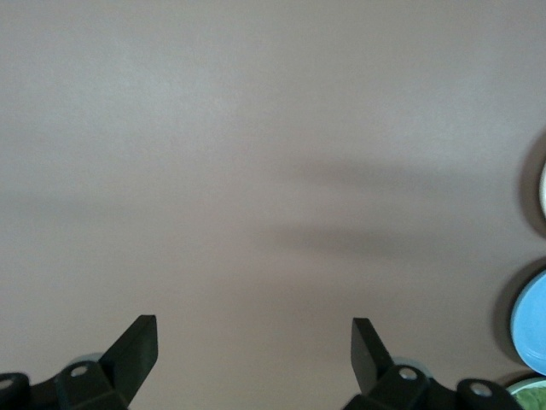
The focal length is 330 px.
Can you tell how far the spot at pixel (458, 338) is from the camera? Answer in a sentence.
Measured from the camera, the spot at pixel (458, 338) is 51.2 centimetres away.

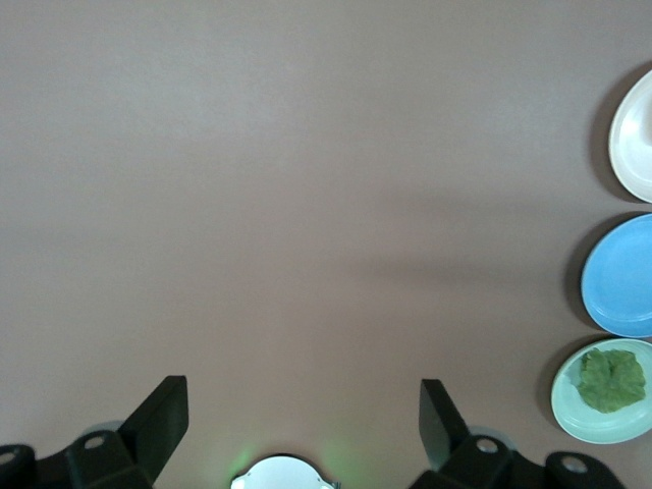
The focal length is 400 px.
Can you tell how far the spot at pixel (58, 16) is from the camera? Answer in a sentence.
Measured from the camera, the spot at pixel (58, 16) is 52.0 centimetres away.

